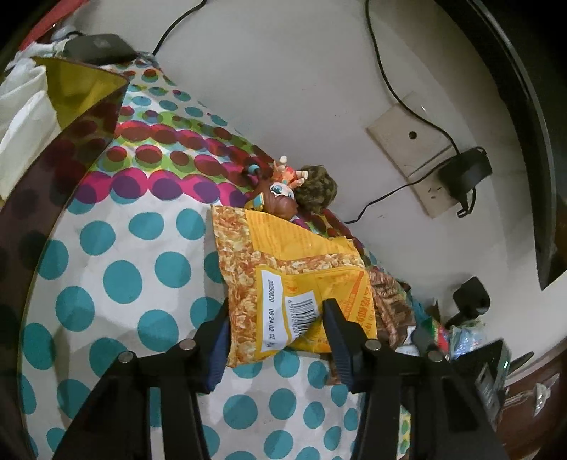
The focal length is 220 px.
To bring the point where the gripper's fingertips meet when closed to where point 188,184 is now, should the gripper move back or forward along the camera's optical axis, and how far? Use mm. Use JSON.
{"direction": "forward", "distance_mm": 32}

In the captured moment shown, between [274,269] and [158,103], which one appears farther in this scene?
[158,103]

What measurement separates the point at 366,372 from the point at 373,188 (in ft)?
0.850

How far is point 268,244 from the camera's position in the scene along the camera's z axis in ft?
0.440

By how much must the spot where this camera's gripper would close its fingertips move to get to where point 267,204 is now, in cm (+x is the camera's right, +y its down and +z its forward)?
(-1.0, -6.6, 4.1)

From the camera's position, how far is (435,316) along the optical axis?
368 millimetres

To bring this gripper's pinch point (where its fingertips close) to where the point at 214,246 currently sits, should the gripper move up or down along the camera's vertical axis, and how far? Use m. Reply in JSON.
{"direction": "up", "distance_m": 0.033}

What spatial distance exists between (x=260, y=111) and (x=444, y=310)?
567mm

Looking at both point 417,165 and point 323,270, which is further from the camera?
point 417,165

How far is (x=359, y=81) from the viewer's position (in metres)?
0.184

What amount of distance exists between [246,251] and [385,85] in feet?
0.779

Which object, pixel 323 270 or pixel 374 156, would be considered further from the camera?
pixel 374 156

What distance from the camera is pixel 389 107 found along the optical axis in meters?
0.193

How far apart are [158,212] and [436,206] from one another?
0.335 meters

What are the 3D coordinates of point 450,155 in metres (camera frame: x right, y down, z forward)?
(0.220, -0.115, 0.198)

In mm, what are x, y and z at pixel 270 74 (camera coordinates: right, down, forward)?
(-12, -202, 201)

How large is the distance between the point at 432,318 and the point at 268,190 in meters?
0.409

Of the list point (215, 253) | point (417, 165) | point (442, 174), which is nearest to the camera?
point (215, 253)

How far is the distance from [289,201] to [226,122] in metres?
0.164

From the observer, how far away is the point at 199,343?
0.077 m

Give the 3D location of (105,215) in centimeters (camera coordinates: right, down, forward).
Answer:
(-11.1, -1.8, 10.5)

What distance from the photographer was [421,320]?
1.186 feet

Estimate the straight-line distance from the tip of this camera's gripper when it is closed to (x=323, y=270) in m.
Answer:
0.033

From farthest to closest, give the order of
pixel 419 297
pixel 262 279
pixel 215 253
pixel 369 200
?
pixel 419 297
pixel 369 200
pixel 215 253
pixel 262 279

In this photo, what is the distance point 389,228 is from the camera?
1.002 feet

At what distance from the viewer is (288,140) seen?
25.5 centimetres

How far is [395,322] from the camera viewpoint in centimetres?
16.1
